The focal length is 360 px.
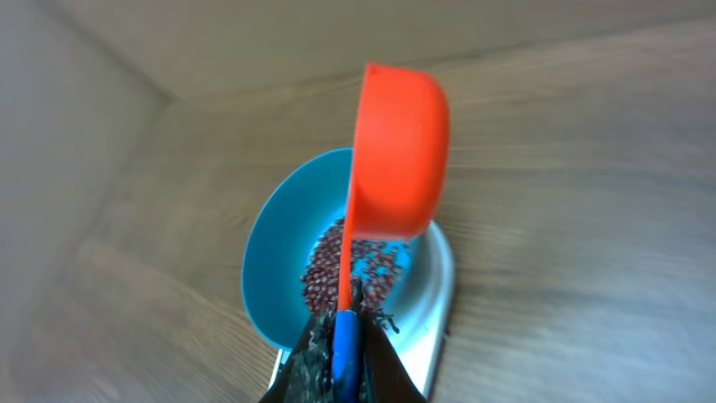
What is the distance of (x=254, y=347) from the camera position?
407 millimetres

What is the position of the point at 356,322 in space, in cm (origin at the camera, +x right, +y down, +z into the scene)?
(0.0, 2.7, 7.8)

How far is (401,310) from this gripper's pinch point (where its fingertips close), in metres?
0.200

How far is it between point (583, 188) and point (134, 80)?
0.956 meters

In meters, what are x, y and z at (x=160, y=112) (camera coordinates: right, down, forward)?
(-0.499, -0.223, 0.926)

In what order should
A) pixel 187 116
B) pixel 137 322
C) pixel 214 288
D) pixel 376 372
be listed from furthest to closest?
pixel 187 116 → pixel 137 322 → pixel 214 288 → pixel 376 372

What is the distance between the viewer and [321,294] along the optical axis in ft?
1.076

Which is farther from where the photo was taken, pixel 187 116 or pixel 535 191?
pixel 187 116

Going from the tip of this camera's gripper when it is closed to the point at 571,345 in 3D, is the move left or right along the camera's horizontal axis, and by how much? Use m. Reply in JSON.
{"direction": "right", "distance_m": 0.151}

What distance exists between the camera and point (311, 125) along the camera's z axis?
54.8cm

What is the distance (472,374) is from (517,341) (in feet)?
0.138

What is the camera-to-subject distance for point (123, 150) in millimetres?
875

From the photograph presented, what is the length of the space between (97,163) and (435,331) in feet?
2.892

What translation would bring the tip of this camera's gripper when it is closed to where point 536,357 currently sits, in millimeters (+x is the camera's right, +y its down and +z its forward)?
(131, 79, 165)

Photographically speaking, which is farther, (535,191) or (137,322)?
(137,322)

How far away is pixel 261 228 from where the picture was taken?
0.339 metres

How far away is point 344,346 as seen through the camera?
0.072 meters

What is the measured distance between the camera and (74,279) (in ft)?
2.499

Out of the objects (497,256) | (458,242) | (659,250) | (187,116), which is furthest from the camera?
(187,116)

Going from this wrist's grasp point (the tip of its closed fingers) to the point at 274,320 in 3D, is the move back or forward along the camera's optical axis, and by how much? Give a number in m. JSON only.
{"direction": "forward", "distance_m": 0.200}

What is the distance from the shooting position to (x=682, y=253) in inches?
9.54

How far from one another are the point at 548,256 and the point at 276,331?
22.2cm

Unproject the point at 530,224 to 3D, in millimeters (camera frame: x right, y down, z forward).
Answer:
(148, 21, 305)

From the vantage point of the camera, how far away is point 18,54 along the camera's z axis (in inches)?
27.69

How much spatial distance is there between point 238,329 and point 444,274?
0.877 ft

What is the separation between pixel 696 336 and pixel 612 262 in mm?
60
